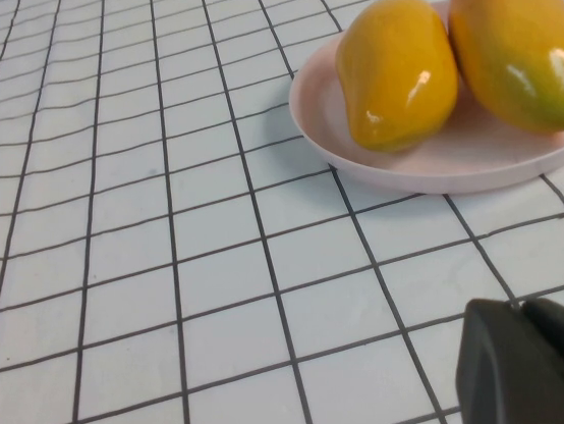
What's the depth to point (496, 78)?
Options: 66.9 centimeters | 30.9 centimeters
=> 30.9 centimeters
Could you estimate how far the pink plate at (441, 166) is from the camera?
Options: 21.8 centimeters | 33.4 centimeters
=> 33.4 centimeters
Could you tell me how far apart point (339, 10) and the pink plate at (441, 166) really are?
Options: 22.1 centimeters | 32.1 centimeters
=> 22.1 centimeters
How far back from the lens is point (24, 202)?
Options: 39.2 centimeters | 18.3 centimeters
=> 39.2 centimeters
Estimate the camera's range to point (24, 360).
Options: 50.7 centimeters | 29.6 centimeters | 17.3 centimeters | 86.9 centimeters
=> 29.6 centimeters
